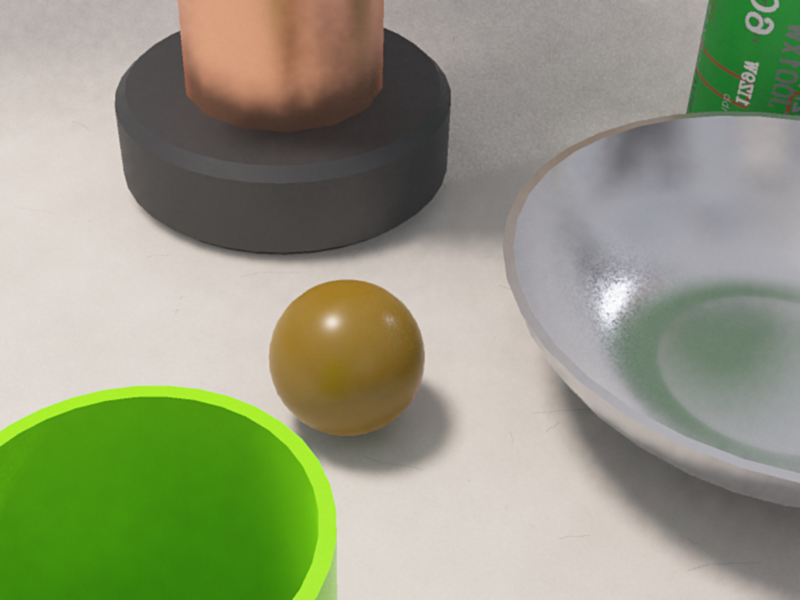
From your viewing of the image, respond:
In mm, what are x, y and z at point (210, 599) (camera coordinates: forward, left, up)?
(263, 41, -64)

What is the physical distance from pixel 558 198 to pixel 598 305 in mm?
35

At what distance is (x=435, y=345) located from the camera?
375mm

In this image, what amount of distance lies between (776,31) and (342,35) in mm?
143

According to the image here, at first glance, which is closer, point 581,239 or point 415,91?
point 581,239

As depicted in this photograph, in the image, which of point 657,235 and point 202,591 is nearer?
point 202,591

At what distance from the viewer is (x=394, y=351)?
320 millimetres

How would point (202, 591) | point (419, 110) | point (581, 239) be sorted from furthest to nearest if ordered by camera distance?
point (419, 110)
point (581, 239)
point (202, 591)

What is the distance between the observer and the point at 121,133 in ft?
1.357

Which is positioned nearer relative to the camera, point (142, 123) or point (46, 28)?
point (142, 123)

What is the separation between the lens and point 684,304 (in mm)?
387

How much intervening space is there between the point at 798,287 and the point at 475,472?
0.133m

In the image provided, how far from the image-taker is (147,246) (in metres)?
0.410

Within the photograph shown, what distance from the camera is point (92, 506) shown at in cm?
24.0

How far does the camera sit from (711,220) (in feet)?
1.324

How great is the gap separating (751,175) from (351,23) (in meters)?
0.140

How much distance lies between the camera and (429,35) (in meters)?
0.533

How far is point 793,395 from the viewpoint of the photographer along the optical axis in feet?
1.166

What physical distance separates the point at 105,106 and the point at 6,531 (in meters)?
0.283

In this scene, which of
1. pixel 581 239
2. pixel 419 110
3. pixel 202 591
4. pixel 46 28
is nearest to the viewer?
pixel 202 591

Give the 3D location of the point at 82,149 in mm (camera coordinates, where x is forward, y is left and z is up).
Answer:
(455, 117, 56)

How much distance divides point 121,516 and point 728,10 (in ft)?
0.914

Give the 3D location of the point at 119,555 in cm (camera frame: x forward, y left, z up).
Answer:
(25.1, 5.7, -5.2)
